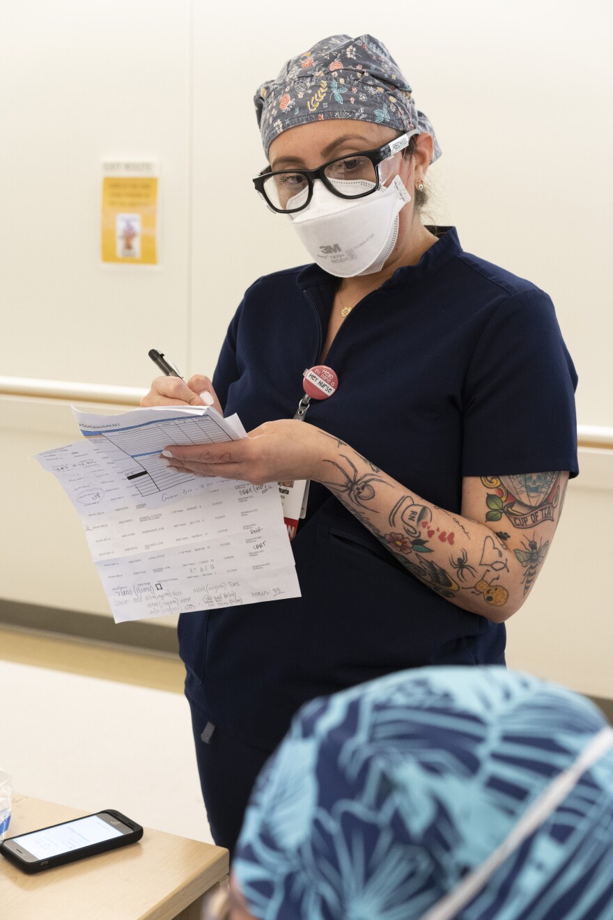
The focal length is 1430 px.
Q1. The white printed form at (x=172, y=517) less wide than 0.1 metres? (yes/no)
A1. No

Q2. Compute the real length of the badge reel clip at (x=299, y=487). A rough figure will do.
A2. 18 centimetres end to end.

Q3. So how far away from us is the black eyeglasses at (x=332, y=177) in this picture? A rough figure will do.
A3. 142 centimetres.

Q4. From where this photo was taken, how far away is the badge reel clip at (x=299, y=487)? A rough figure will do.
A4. The badge reel clip at (x=299, y=487) sits about 143 centimetres away.

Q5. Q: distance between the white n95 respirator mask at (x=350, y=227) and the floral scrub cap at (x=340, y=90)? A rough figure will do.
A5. Just about 13 centimetres.

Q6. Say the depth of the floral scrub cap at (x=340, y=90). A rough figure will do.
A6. Its depth is about 138 centimetres.

